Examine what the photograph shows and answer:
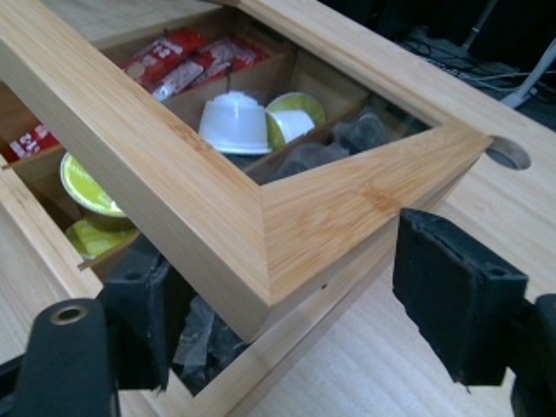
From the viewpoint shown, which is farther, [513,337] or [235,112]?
[235,112]

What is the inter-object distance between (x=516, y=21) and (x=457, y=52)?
0.868ft

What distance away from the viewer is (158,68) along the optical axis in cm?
23.9

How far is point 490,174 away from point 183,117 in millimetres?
281

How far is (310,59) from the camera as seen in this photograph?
0.281 metres

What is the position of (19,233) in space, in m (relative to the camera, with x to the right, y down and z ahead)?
(-0.161, 0.016, 0.228)

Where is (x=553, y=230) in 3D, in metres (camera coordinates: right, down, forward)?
(0.227, 0.018, 0.320)

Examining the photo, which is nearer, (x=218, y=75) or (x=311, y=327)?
(x=311, y=327)

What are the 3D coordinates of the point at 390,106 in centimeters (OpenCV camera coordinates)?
(7.6, -6.9, 26.0)

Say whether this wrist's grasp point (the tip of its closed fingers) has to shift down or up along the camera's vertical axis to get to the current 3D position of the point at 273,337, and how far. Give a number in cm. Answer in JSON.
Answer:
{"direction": "down", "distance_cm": 4.3}

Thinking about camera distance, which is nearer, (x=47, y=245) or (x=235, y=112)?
(x=47, y=245)

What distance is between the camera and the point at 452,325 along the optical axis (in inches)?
2.91

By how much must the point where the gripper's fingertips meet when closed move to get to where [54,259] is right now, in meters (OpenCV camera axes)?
(-0.093, 0.014, 0.033)

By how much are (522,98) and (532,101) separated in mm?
121

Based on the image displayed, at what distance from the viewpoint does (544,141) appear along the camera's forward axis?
15.88 inches

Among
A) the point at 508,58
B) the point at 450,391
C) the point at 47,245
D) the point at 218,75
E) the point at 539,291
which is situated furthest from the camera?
the point at 508,58

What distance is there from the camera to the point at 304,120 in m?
0.251

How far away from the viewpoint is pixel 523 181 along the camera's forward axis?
355mm

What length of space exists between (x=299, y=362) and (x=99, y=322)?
6.81 inches

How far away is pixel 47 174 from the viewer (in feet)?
0.616

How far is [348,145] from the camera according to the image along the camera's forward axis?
0.729 ft

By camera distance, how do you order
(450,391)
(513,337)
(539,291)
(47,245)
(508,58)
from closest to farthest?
1. (513,337)
2. (47,245)
3. (450,391)
4. (539,291)
5. (508,58)

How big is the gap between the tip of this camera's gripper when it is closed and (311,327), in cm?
5.8

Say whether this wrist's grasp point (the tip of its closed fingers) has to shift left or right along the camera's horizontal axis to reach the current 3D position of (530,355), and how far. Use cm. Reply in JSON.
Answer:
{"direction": "right", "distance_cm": 3.7}

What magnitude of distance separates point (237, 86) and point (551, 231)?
27.9 centimetres

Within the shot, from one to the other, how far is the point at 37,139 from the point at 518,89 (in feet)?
6.499

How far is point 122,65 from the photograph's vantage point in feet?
0.829
